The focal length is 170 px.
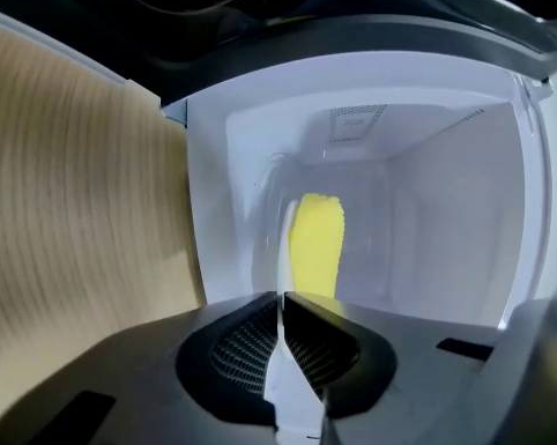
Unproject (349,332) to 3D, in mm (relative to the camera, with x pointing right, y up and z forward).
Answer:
(27, -43, 60)

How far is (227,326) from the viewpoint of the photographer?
6.6cm

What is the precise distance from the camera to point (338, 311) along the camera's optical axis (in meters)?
0.07

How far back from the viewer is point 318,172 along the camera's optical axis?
0.28m

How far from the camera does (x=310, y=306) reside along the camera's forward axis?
83 mm

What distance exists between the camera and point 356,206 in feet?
0.94

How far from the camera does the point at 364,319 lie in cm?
6.4

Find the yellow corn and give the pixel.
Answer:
(318, 240)

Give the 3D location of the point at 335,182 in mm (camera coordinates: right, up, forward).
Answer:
(97, 68, 282)

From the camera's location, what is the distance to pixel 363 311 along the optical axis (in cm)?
7.1

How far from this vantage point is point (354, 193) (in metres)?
0.28
